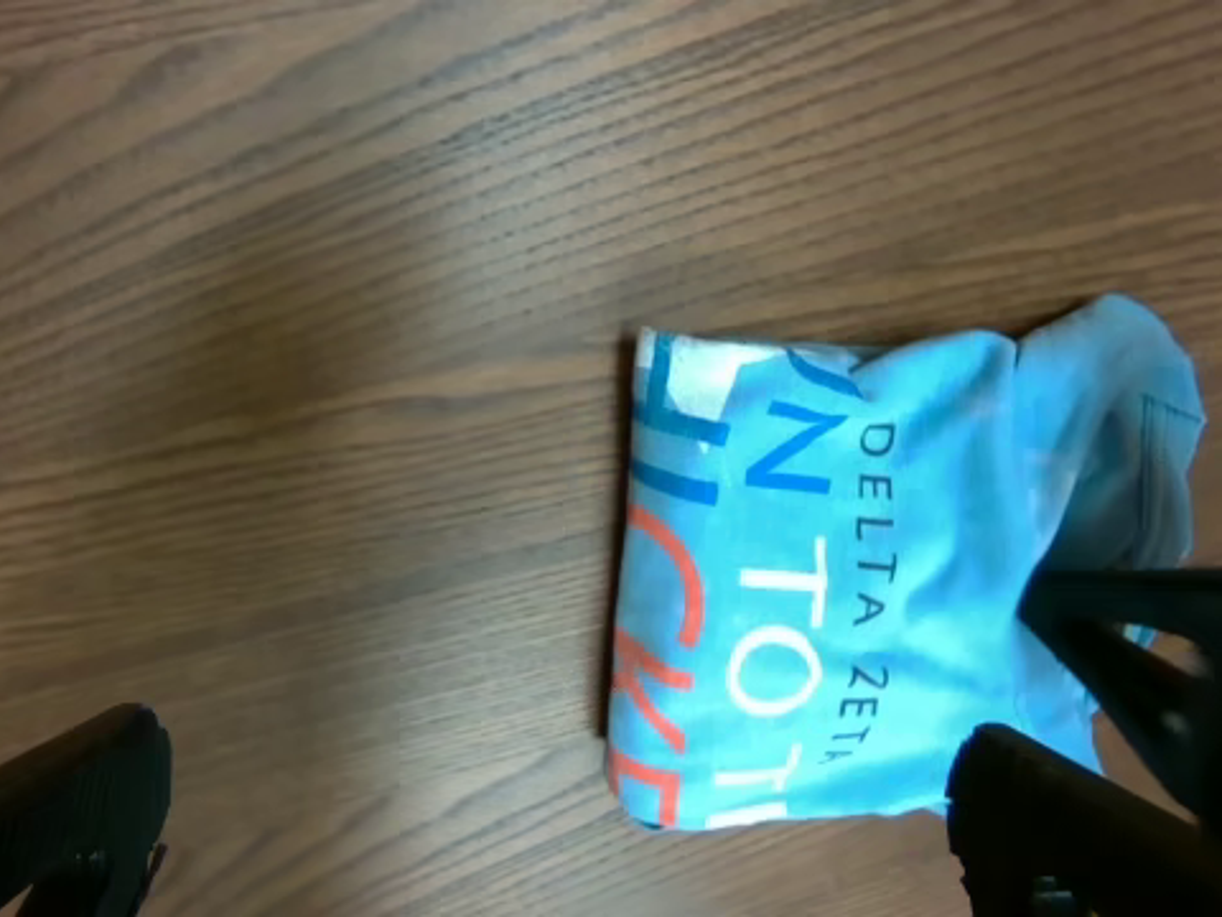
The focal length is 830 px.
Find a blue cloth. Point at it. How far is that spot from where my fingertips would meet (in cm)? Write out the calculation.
Where the fingertips would meet: at (557, 753), depth ≈ 9.5 cm
Blue cloth: at (864, 482), depth ≈ 29.3 cm
Forward = object depth - fingertip depth = 29.3 - 9.5 = 19.8 cm
Right of the fingertips ≈ 10.7 cm
Down from the fingertips ≈ -2.6 cm
Total distance = sqrt(forward^2 + right^2 + down^2) = sqrt(19.8^2 + 10.7^2 + (-2.6)^2) = 22.7 cm
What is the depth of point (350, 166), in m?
0.276
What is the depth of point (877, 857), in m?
0.391
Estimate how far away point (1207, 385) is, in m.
0.355
